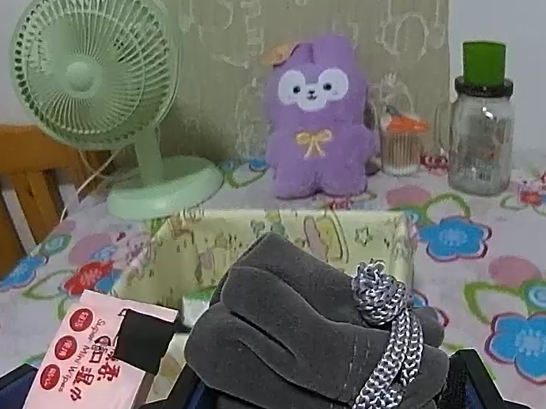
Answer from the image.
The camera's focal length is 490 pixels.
The purple plush toy width, in millimeters? A rough figure will do. Tell me briefly.
Just about 123 millimeters.
Which one is more in the foreground, the green desk fan or the purple plush toy? Tell me briefly.
The green desk fan.
Where along the depth axis is the green lid, counting from the camera, in millimeters? A rough figure will do. Tell me briefly.
I'd estimate 509 millimeters.
